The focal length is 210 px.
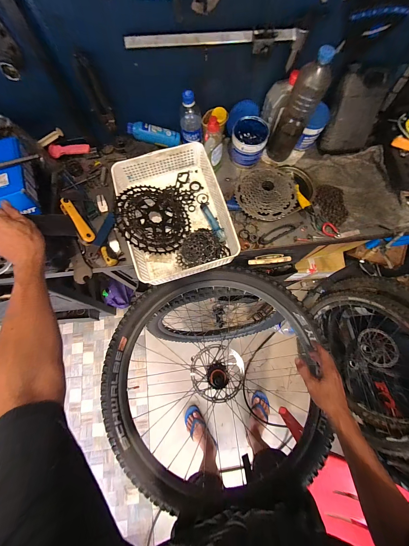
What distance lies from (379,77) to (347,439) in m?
0.88

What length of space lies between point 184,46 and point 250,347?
134.0cm

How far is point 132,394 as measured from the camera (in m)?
1.24

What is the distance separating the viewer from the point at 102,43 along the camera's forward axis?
1.447 feet

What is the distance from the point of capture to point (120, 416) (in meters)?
0.60

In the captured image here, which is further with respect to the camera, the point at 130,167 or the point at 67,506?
the point at 130,167

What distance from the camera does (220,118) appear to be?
61.0cm

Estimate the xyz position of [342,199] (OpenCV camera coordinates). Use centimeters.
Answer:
(41.2, -21.9, 63.3)

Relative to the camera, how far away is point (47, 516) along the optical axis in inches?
8.45

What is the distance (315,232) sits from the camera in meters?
0.61

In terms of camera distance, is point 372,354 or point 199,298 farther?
point 372,354

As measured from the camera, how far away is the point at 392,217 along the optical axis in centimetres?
62.8

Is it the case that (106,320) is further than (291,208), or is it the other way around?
(106,320)

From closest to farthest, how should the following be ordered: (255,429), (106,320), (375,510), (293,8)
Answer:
(375,510) < (293,8) < (255,429) < (106,320)

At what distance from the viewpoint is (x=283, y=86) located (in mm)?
551

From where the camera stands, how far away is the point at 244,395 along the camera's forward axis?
47.84 inches

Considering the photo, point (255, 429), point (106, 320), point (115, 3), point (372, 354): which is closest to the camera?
point (115, 3)

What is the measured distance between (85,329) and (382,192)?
1635mm

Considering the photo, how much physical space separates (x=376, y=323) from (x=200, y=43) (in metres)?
1.23

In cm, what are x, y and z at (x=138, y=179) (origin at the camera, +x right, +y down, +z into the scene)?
(-18.8, -26.7, 60.8)

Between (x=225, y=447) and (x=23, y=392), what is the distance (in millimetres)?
1175

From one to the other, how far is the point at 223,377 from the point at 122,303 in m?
0.78

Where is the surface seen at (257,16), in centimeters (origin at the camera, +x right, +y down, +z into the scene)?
(11.1, -53.9, 44.5)
